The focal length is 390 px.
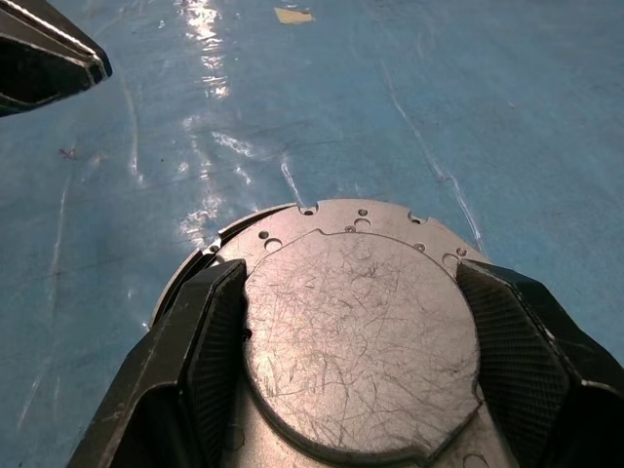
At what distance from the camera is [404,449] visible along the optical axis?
7.0 centimetres

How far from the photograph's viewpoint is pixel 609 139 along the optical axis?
18.4cm

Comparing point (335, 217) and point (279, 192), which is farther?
point (279, 192)

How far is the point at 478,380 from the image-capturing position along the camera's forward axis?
7.9 centimetres

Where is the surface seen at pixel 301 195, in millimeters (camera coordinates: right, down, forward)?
(-3, -18, 166)

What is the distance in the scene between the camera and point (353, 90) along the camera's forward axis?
0.211 metres

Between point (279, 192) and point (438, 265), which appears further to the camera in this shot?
point (279, 192)

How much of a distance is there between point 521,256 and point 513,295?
8.2cm

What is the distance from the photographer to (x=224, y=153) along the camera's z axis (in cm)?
18.2

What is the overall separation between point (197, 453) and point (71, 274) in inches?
4.23

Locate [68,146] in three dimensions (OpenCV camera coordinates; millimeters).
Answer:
(-119, -45, 188)

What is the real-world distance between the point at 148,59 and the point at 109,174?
0.101 meters

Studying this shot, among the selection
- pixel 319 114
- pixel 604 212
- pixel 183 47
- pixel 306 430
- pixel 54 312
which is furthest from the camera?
pixel 183 47

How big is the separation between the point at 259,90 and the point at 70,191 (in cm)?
10.9

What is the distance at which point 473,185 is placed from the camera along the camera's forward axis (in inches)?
6.60

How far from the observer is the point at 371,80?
8.53 inches

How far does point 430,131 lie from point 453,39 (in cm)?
9.8

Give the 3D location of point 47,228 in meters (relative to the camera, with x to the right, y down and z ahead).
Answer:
(-0.108, -0.004, 0.157)

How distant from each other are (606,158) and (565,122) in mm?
28

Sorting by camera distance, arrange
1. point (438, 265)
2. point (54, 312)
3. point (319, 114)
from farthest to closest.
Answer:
1. point (319, 114)
2. point (54, 312)
3. point (438, 265)

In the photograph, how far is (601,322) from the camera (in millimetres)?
130

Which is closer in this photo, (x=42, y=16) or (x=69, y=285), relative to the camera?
(x=42, y=16)

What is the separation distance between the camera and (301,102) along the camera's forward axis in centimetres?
20.5
